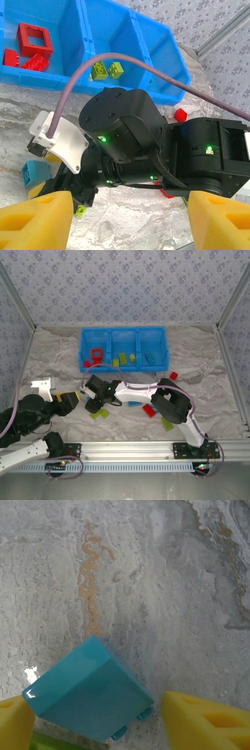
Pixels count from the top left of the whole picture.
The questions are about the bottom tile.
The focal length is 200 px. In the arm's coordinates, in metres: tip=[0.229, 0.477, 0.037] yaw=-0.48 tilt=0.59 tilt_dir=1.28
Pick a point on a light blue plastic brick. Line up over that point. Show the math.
Light blue plastic brick: pixel (89, 695)
Going straight down, the gripper lands at: (97, 702)
Offset right in the picture ≈ 0.000 m
Offset up in the picture ≈ 0.008 m
Picture right, in the arm's axes = (cos(yaw), sin(yaw)) = (cos(-0.48), sin(-0.48)) = (0.887, -0.462)
Picture up, in the arm's axes = (-sin(yaw), cos(yaw)) = (0.462, 0.887)
Move = offset right × picture right + offset up × picture up = 0.000 × (0.887, -0.462) + 0.008 × (0.462, 0.887) = (0.004, 0.007) m
New position = tip + move = (0.229, 0.477) + (0.004, 0.007) = (0.233, 0.484) m
Length of the move = √(0.004² + 0.007²) = 0.008 m
Lined up to begin with (within 0.02 m)? 0.008 < 0.02, so yes
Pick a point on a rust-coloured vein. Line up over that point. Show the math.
Rust-coloured vein: pixel (92, 578)
Going straight down, the gripper lands at: (97, 702)
Offset right in the picture ≈ -0.003 m
Offset up in the picture ≈ 0.065 m
Picture right, in the arm's axes = (cos(yaw), sin(yaw)) = (cos(-0.48), sin(-0.48)) = (0.887, -0.462)
Picture up, in the arm's axes = (-sin(yaw), cos(yaw)) = (0.462, 0.887)
Move = offset right × picture right + offset up × picture up = -0.003 × (0.887, -0.462) + 0.065 × (0.462, 0.887) = (0.027, 0.059) m
New position = tip + move = (0.229, 0.477) + (0.027, 0.059) = (0.256, 0.536) m
Length of the move = √(0.027² + 0.059²) = 0.065 m
Lined up to begin with (within 0.02 m)? 0.065 ≥ 0.02, so no
